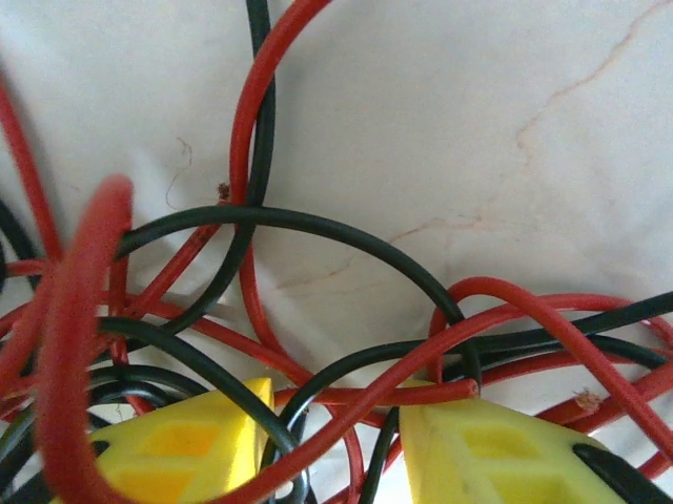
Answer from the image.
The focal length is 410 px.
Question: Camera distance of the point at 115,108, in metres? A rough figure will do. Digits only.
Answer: 0.07

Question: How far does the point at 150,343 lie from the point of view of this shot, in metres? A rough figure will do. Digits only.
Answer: 0.08

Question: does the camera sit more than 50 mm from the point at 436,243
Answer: Yep.

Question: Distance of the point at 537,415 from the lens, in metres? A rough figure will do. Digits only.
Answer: 0.09

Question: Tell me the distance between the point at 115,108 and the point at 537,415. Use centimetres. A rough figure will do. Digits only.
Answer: 11

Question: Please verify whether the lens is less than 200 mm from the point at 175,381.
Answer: Yep.

